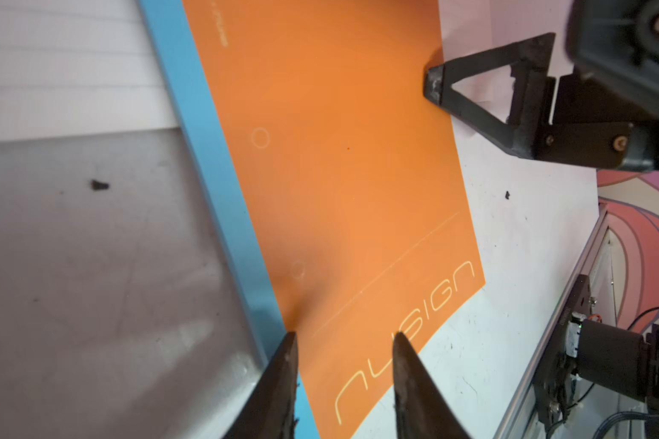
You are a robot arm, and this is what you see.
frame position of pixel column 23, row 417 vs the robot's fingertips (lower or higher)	lower
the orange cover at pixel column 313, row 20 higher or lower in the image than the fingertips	higher
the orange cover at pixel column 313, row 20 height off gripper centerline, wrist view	9.2 centimetres up
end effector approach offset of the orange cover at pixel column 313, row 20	6.6 centimetres
